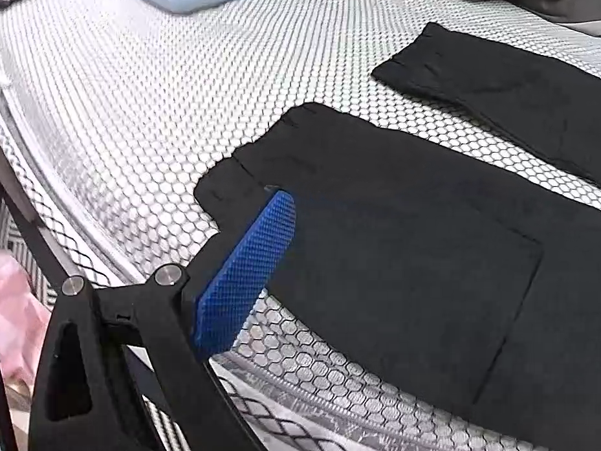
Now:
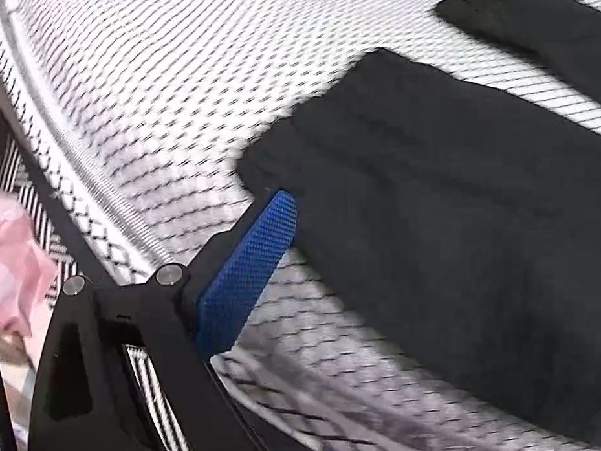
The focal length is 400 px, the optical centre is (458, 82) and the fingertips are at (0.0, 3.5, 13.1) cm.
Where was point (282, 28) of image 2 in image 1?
[236, 98]
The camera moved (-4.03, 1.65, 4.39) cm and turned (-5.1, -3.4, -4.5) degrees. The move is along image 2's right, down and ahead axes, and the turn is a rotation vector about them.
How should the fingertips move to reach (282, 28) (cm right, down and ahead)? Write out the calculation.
In image 1: (236, 98)
Lens distortion: too large to triangulate
Depth by eye ≈ 30.1 cm
Right of the camera ≈ -14.3 cm
Down from the camera ≈ -4.3 cm
Offset = (right, down, depth) - fingertips = (-14.3, -4.3, 30.1) - (0.0, 3.5, 13.1) = (-14.3, -7.8, 17.0) cm
Would the fingertips close on that exact spot? no
